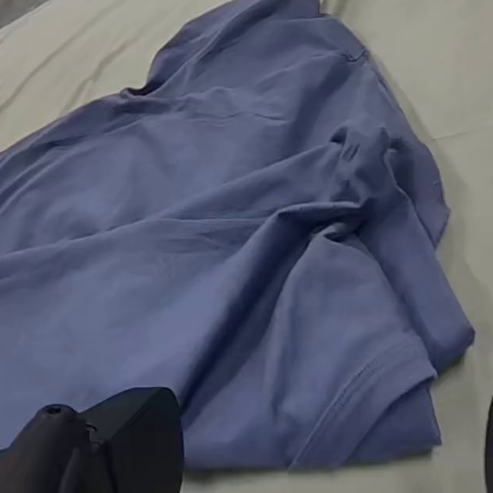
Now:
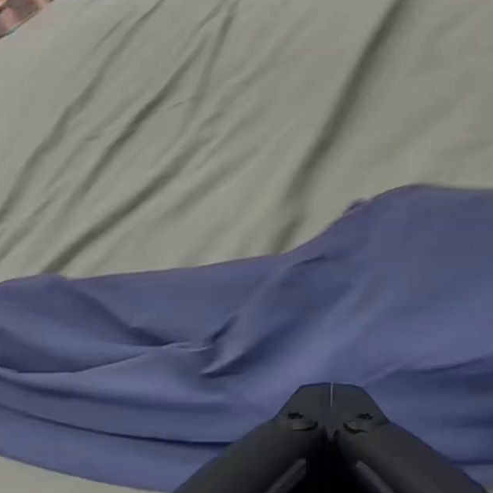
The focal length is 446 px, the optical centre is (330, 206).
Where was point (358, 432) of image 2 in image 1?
on the gripper
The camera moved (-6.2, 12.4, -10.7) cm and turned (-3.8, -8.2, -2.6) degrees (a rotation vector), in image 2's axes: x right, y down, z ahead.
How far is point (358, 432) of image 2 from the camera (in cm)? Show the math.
In image 1: it moves with the camera, so can't triangulate
Estimated depth ≈ 8.1 cm
